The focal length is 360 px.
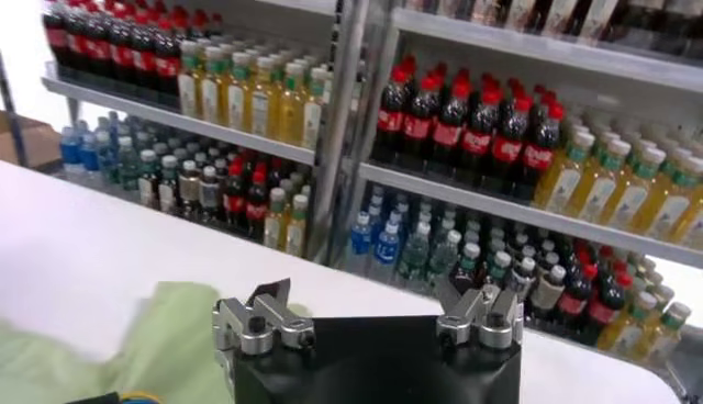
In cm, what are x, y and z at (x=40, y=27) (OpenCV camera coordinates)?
(-159.2, -88.4, 180.6)

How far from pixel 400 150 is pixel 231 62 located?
0.516 meters

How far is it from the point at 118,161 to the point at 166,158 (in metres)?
0.176

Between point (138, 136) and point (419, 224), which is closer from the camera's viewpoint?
point (419, 224)

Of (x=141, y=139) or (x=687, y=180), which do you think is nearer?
(x=687, y=180)

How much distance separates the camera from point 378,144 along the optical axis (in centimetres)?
90.8

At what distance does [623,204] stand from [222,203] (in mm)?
1059

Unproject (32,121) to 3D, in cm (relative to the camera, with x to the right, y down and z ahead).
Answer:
(-186.6, -47.4, 206.1)

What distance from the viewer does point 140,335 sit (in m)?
0.303

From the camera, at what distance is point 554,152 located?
0.833m

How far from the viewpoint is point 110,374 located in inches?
10.72

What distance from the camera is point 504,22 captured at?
0.772 meters

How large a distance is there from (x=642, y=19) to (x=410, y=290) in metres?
0.807

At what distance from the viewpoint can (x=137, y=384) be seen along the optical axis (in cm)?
27.0

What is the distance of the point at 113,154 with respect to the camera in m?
1.117

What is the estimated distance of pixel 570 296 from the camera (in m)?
0.905

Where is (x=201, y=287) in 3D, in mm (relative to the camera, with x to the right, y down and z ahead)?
(-157, 85, 365)

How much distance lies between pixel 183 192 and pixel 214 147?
20.9 cm

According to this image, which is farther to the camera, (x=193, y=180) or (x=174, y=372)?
(x=193, y=180)

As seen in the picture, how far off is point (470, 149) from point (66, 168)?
1.233 meters

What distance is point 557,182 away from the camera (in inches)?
32.65

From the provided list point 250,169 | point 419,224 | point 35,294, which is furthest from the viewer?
point 250,169

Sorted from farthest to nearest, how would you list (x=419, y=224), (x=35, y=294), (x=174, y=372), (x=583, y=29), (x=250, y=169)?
1. (x=250, y=169)
2. (x=419, y=224)
3. (x=583, y=29)
4. (x=35, y=294)
5. (x=174, y=372)
